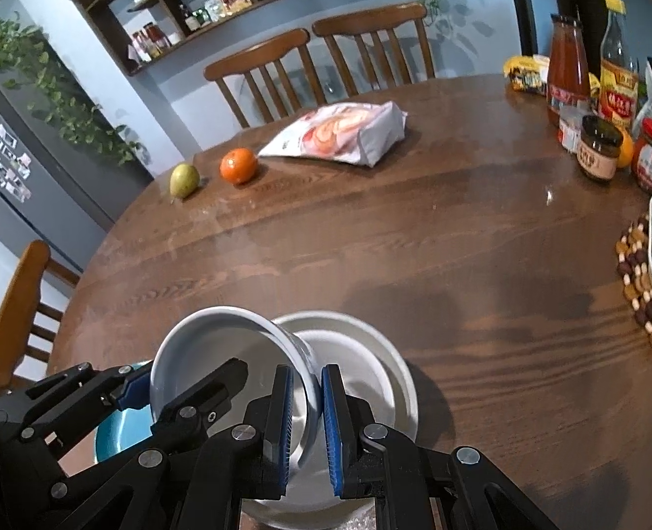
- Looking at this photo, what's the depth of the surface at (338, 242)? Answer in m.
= 0.319
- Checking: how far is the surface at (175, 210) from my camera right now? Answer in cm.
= 50.3
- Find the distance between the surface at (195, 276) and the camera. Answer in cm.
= 36.4
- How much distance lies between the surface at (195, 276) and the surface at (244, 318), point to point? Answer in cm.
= 28.1
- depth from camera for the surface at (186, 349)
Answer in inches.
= 5.2
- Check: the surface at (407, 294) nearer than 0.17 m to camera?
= no
